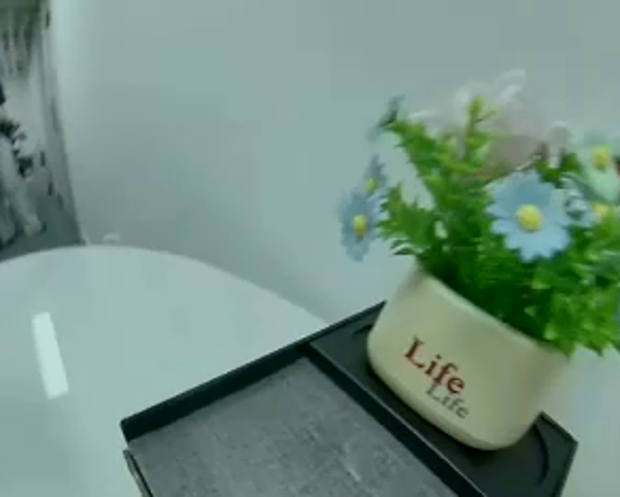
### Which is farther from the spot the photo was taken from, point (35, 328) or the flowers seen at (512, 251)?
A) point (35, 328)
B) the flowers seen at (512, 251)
A

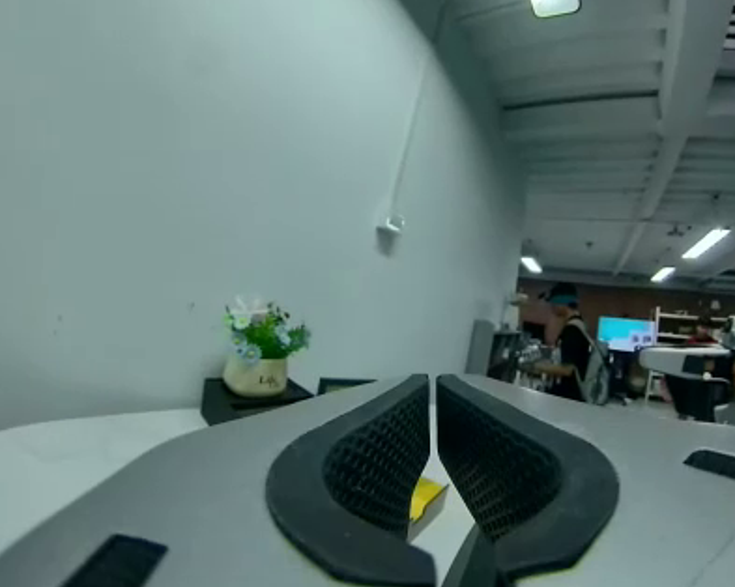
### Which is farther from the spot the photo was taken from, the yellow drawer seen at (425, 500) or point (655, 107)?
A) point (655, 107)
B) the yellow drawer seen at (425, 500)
A

